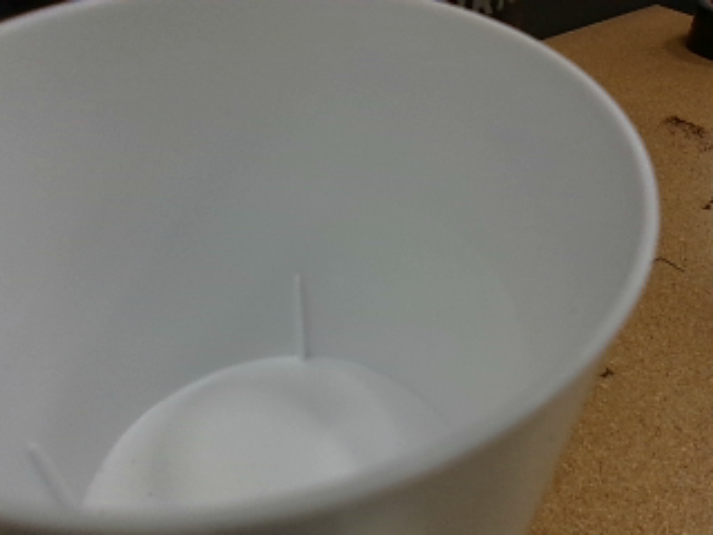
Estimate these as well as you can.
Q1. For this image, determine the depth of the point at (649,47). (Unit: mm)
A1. Roughly 772 mm.

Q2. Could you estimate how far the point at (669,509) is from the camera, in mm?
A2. Roughly 318 mm.

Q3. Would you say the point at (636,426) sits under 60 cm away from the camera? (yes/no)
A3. Yes.

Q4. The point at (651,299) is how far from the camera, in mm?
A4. Roughly 434 mm.

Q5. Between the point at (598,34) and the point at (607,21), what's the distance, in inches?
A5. Roughly 1.9 in.

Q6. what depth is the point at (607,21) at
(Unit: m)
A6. Roughly 0.836 m.

